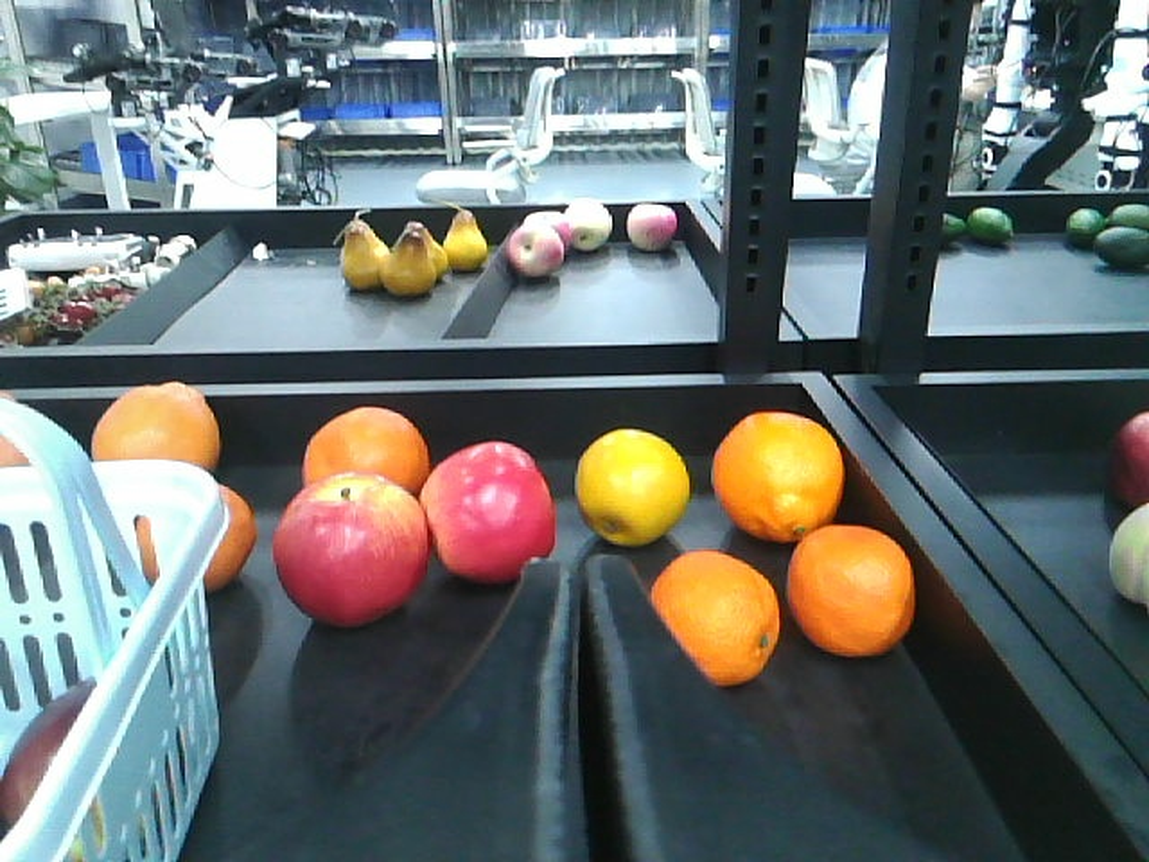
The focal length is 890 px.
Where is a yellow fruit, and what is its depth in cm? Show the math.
Pixel: (632, 487)
Endpoints: (632, 430), (632, 546)
Size in pixels = 546 - 430 = 116 px
Actual size ≈ 8.4 cm
Distance from the camera = focal length * actual size / size in pixels = 890 * 8.4 / 116 = 64.4 cm
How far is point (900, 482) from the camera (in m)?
0.60
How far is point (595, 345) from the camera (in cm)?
92.2
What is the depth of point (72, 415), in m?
0.85
